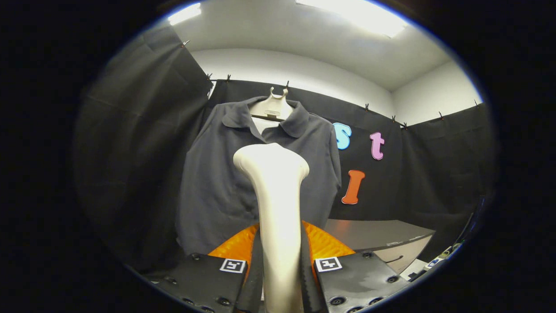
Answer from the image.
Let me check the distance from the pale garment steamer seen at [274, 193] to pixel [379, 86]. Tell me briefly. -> It comes to 336.2cm.
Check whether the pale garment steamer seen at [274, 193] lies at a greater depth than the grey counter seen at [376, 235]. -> no
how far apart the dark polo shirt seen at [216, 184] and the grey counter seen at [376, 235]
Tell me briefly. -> Around 59.6cm.
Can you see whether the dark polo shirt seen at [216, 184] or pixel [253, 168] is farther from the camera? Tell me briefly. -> That would be the dark polo shirt seen at [216, 184].
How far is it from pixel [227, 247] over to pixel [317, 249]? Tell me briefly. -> About 6.6cm, straight-line.
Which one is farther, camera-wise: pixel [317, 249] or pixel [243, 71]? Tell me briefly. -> Farther: pixel [243, 71]
